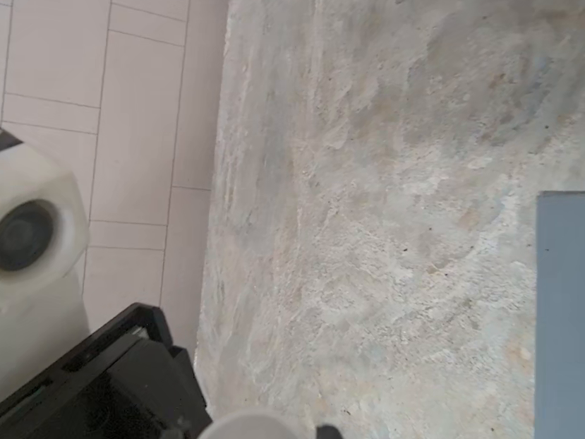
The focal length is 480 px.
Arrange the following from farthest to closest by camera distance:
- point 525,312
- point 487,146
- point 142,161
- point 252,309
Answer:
point 142,161 → point 252,309 → point 487,146 → point 525,312

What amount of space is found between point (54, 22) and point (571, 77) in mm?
643

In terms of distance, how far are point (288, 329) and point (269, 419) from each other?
16.50 inches

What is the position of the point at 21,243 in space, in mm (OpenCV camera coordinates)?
(-69, 6, 113)

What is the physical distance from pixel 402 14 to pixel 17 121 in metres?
0.536

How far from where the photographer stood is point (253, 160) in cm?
59.8

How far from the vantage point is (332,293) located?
1.471ft

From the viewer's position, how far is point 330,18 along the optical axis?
47.3 cm

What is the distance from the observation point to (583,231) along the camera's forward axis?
0.886ft

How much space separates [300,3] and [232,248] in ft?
0.987

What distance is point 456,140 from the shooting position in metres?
0.340

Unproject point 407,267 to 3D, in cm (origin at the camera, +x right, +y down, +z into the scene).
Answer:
(8.3, 3.4, 37.3)

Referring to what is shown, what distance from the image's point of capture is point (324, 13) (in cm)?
48.3

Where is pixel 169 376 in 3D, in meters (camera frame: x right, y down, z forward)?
(-0.041, 0.048, 0.155)

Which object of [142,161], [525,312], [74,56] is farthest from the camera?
[142,161]

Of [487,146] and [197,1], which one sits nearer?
[487,146]

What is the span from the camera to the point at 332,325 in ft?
1.463

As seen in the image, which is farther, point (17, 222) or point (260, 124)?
point (260, 124)

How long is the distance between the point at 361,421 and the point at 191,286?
0.441 m

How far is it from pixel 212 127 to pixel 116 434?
2.147 feet

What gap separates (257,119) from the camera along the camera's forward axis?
595 millimetres

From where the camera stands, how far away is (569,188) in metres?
0.277

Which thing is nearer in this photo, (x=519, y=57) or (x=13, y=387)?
(x=13, y=387)
